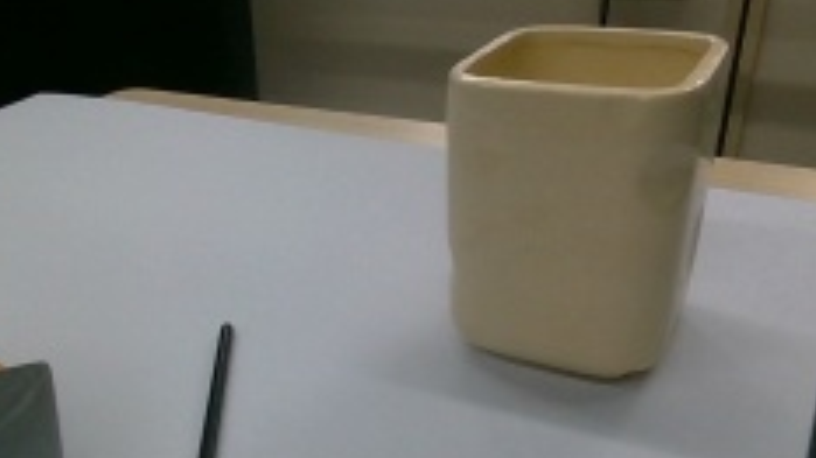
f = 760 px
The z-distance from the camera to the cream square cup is 244 millimetres.
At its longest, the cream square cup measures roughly 131 millimetres.
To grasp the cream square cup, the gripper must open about 84 millimetres.
